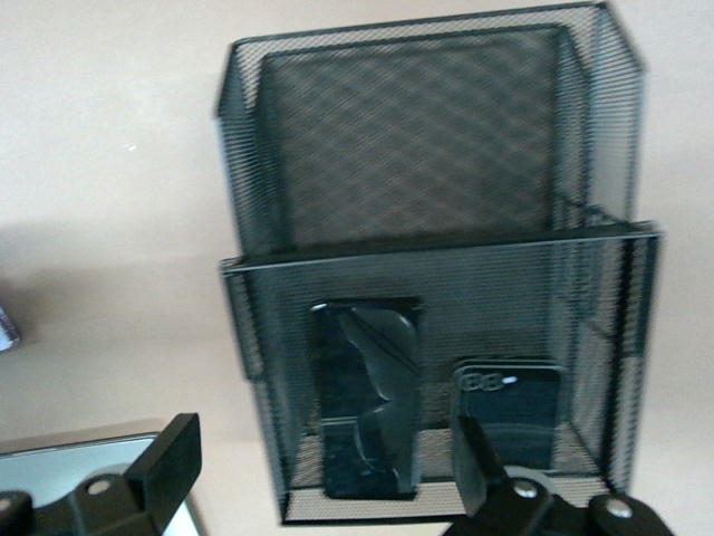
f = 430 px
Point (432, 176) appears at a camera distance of 381mm.
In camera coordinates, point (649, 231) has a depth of 246mm.
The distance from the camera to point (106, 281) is 426mm.
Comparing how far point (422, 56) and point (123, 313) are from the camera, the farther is point (123, 313).
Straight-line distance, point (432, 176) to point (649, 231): 180mm.
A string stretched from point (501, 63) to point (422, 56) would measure 65mm.
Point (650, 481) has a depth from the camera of 477mm.
